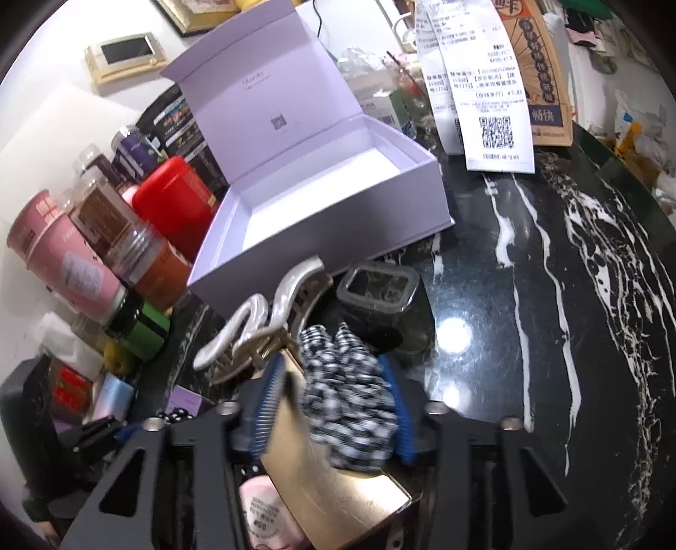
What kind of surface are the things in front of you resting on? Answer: A shiny black marble-patterned tabletop
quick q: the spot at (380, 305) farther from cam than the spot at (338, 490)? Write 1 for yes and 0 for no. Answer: 1
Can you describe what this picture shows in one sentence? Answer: My gripper is holding a black-and-white checkered fabric item over a cluttered table with an open, empty lavender box, hair clips, a gold-coloured flat object, and assorted jars and containers.
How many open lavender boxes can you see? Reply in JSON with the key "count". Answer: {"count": 1}
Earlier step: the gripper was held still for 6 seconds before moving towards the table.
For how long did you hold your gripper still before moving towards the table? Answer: I held my gripper still for 6 seconds.
